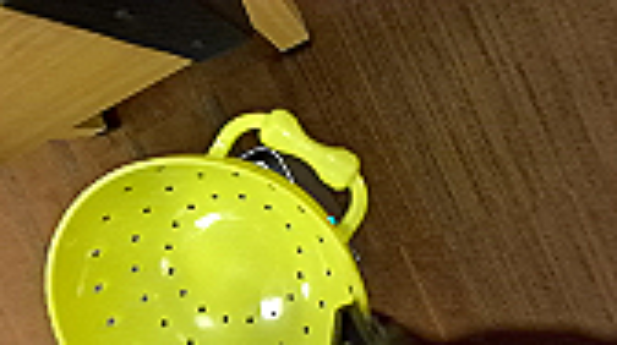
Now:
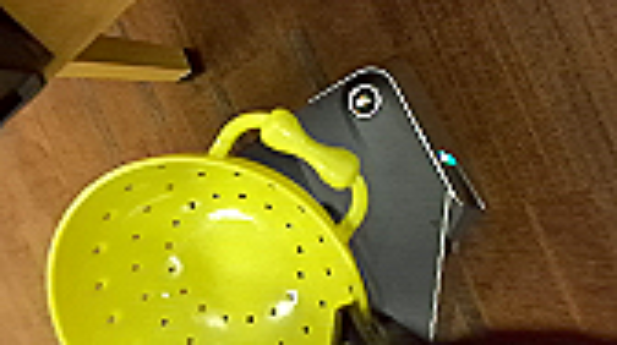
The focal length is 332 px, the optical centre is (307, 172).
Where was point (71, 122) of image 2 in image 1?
out of view
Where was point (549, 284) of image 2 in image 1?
[421, 311]
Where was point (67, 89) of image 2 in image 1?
out of view
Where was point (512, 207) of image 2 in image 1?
[390, 249]
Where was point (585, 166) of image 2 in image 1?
[438, 216]
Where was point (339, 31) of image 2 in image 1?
[246, 99]
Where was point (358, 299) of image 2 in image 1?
on the gripper
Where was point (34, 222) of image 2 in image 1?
out of view
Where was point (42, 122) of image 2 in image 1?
out of view
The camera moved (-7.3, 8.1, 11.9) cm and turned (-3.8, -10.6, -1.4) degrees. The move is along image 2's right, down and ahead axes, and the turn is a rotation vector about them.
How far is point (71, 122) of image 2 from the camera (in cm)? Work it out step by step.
Same point in image 1: out of view, so can't triangulate
Depth by eye ~ 147.7 cm
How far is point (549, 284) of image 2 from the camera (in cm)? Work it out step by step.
Same point in image 1: (421, 311)
Lens distortion: small
Without the rotation = (421, 311) rotated by (3.8, 10.6, 1.4) degrees = (487, 300)
Disparity in x = 487 - 549 = -62 px
Pixels from centre = 487 - 307 = 180 px
Depth = (focal length * move right - pixels from centre * move ahead) / disparity = (332 * (-7.3) - 180 * 11.9) / (-62) = (-2423.6 - 2142) / (-62) = -4565.6 / (-62) = 73.6 cm
